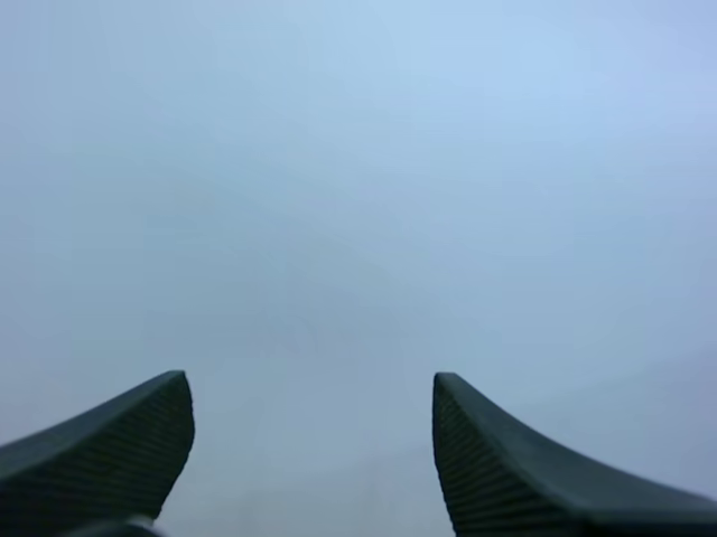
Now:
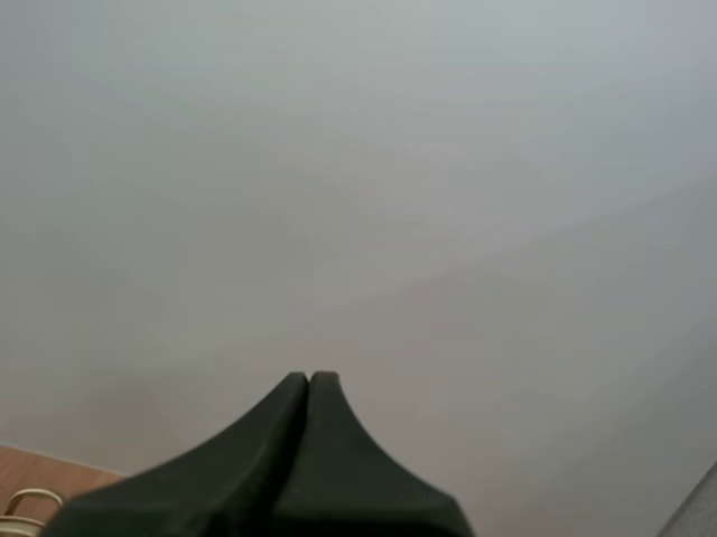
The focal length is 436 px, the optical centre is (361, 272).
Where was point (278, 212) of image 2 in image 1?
[246, 356]
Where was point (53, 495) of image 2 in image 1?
out of view
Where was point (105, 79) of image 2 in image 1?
[36, 200]
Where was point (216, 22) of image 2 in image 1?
[170, 133]
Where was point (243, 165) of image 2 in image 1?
[203, 299]
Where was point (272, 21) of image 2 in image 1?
[238, 131]
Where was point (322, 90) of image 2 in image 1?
[300, 210]
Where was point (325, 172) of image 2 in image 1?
[305, 309]
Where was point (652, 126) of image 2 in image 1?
out of view
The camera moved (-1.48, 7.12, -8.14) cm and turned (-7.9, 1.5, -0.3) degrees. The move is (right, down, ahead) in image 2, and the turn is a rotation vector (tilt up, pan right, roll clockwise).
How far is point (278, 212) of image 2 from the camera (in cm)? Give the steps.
Match in image 1: (246, 356)
Lens distortion: small
With the camera's turn undone = (246, 356) rotated by (7.9, -1.5, 0.3) degrees = (235, 295)
Parallax in y = 295 - 212 = 83 px
Pixels from centre = 295 - 272 = 23 px
Depth = (focal length × move down - pixels from centre × move ahead) / parallax = (436 × 7.12 - 23 × (-8.14)) / 83 = (3104.32 - (-187.22)) / 83 = 3291.54 / 83 = 39.7 cm
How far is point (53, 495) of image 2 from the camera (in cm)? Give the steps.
Match in image 1: out of view, so can't triangulate
Estimated depth ≈ 49.2 cm
